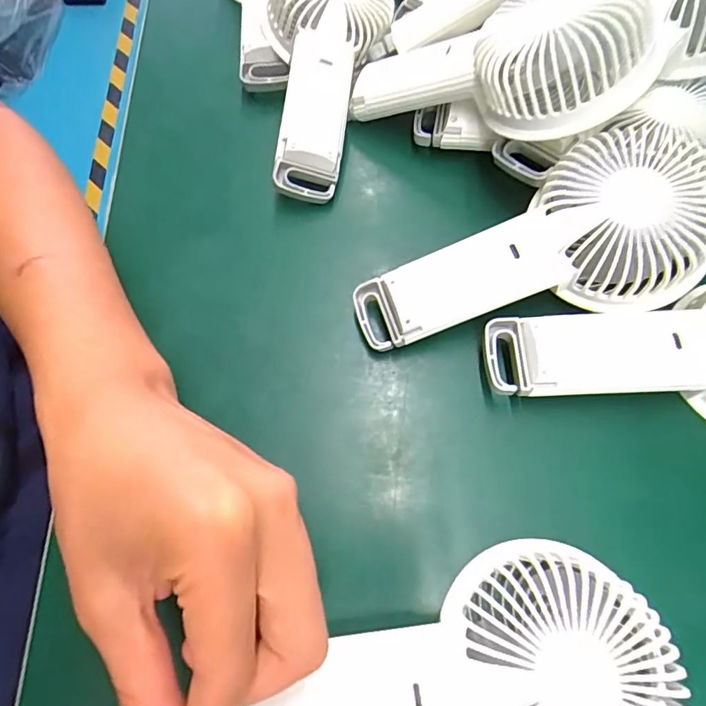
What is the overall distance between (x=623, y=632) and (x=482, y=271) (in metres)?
0.160

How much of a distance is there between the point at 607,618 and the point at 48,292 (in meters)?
0.260

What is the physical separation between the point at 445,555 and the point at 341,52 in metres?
0.295

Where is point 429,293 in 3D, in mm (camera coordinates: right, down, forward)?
(39, -31, 257)

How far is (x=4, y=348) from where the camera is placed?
1.079 feet

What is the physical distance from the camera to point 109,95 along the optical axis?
1310 millimetres

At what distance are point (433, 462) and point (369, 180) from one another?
18.1cm

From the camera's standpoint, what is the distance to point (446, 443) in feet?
0.835

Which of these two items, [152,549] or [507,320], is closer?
[152,549]

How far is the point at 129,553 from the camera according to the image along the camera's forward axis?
0.518 feet

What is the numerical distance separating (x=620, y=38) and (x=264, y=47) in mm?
219

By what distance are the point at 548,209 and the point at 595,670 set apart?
7.60 inches

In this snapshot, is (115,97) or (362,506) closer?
(362,506)

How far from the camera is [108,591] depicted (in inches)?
6.35

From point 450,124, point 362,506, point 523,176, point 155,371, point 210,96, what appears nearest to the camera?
point 155,371

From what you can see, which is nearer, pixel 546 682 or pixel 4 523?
pixel 546 682

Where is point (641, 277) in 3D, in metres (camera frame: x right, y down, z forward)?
(0.137, -0.036, 0.236)

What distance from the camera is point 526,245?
0.794ft

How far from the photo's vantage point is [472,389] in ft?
0.864

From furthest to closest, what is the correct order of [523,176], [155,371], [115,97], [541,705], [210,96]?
[115,97]
[210,96]
[523,176]
[155,371]
[541,705]

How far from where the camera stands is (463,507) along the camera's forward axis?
24.5 centimetres

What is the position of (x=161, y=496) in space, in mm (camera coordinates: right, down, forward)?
(-59, 43, 152)

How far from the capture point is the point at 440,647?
0.198 m
